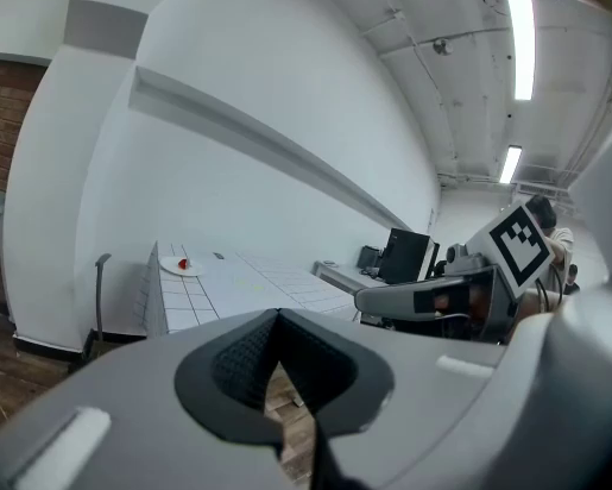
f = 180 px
3D dist pixel (315,346) to pixel (379,101)	2.18 m
camera-to-pixel (315,346) distance	0.08 m
depth reading for pixel (323,113)	1.03 m
